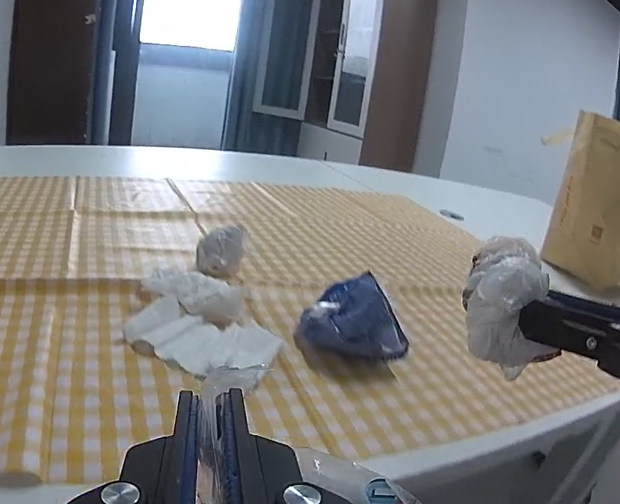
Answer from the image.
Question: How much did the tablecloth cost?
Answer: I can't tell the tablecloth's price from a photo.

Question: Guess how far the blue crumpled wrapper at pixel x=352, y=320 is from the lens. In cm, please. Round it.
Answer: 40cm

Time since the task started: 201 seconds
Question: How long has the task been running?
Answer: 201 seconds

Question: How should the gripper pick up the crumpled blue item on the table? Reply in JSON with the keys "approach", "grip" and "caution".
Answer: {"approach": "come down from above with the jaws open", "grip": "pinch a raised fold gently", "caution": "lift slowly so it doesn't slip or drag the cloth"}

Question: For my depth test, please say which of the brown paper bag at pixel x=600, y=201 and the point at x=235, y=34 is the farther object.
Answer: The point at x=235, y=34

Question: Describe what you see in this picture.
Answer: Black gripper jaws reach over a white table with a yellow and white checked cloth, where crumpled white, clear and blue items lie, while another black gripper on the right holds a crumpled clear plastic bundle near a brown paper bag.

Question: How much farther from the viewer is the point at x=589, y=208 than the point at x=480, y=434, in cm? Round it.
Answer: 46cm

